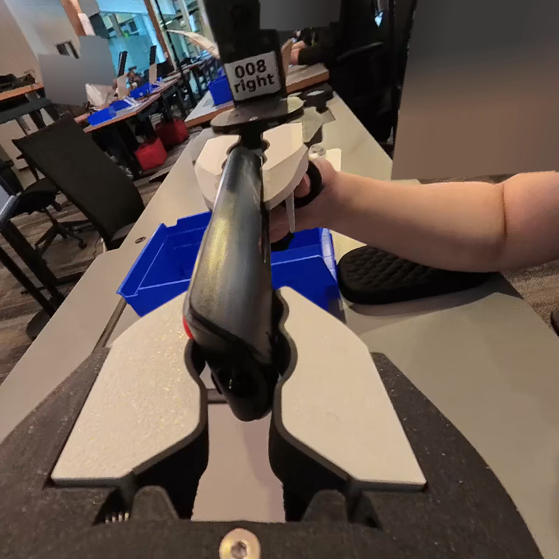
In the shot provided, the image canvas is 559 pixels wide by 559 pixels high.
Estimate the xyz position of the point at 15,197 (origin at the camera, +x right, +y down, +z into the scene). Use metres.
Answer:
(-0.765, -0.234, 0.934)

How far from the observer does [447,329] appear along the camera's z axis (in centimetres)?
41.0

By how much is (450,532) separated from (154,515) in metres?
0.05

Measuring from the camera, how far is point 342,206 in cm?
34.5

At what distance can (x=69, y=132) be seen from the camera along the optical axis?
138.0 cm

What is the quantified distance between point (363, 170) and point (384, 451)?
2.987ft

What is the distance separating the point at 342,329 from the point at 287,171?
12.3 centimetres

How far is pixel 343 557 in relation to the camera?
0.05m

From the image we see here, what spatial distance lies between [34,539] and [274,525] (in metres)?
0.04

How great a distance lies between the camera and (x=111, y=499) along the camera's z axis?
54 millimetres

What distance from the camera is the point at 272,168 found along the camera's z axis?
0.651ft

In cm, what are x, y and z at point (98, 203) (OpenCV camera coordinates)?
(-72.6, -29.7, 132.3)

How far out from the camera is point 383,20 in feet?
5.62

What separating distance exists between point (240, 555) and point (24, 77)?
11.518 feet

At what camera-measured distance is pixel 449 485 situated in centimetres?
6.3

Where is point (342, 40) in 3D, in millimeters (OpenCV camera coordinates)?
(275, -1111, 1774)

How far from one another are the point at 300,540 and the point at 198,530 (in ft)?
0.05

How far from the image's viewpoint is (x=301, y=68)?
199.8 cm
